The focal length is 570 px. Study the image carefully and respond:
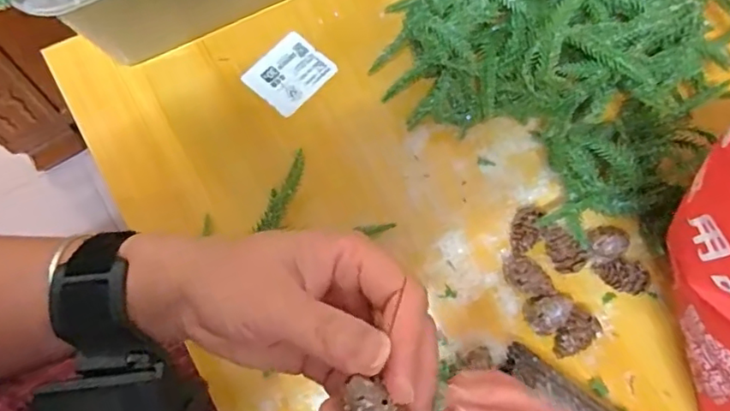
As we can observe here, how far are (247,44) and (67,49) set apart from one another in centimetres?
13.1

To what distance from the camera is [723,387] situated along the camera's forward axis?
31.8cm

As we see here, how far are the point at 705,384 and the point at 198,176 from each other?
35.2 centimetres

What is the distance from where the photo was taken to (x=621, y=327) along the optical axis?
39.3 cm

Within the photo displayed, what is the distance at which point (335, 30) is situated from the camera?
45.3 centimetres

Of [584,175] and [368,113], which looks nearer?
[584,175]

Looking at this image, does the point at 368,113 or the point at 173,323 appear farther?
the point at 368,113

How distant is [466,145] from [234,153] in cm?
17.2

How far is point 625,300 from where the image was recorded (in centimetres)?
39.8

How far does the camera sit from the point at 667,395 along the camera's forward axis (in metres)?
0.38

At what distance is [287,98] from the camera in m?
0.43

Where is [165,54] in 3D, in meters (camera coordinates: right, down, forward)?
(-0.152, -0.115, 0.432)

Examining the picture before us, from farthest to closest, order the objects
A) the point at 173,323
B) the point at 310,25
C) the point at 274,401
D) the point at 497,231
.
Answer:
the point at 310,25
the point at 497,231
the point at 274,401
the point at 173,323

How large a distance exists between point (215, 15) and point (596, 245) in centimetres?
32.7

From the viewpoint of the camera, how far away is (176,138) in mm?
414

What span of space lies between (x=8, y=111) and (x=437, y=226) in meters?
0.65

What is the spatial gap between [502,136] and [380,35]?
12.6 cm

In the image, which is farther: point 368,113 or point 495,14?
point 368,113

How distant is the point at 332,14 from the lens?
0.46 meters

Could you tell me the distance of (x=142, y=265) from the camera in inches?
9.77

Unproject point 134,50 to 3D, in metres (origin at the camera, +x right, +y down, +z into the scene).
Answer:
(-0.173, -0.116, 0.423)

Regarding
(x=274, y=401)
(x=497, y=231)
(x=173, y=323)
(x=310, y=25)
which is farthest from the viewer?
(x=310, y=25)

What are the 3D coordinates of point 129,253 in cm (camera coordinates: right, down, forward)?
(-10.5, 2.2, 25.2)
